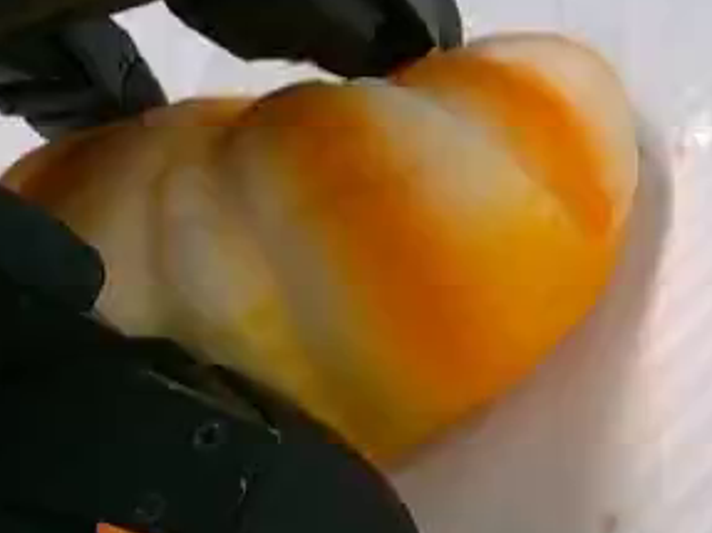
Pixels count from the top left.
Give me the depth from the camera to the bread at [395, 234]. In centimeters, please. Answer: 11.7 centimeters
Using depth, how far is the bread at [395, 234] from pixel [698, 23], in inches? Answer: 3.3 inches
